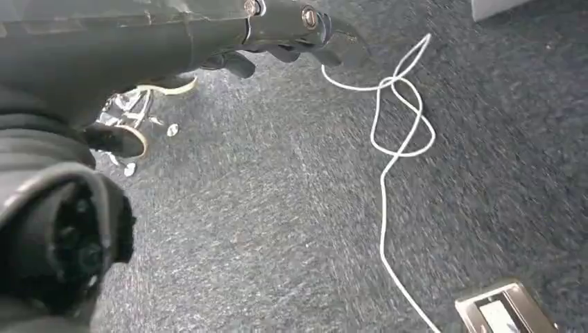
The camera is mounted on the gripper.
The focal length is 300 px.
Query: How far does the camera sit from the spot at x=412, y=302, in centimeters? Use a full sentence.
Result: The spot at x=412, y=302 has a depth from the camera of 52.0 cm.
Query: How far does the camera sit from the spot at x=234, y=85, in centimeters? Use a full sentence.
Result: The spot at x=234, y=85 has a depth from the camera of 93.2 cm.
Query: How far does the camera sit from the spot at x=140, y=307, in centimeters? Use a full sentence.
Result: The spot at x=140, y=307 has a depth from the camera of 75.1 cm.
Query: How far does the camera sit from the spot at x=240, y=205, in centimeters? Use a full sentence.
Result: The spot at x=240, y=205 has a depth from the camera of 75.6 cm.
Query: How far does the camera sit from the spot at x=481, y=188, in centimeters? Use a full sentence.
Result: The spot at x=481, y=188 has a depth from the camera of 55.0 cm.
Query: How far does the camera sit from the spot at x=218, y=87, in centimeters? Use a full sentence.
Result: The spot at x=218, y=87 has a depth from the camera of 95.9 cm.
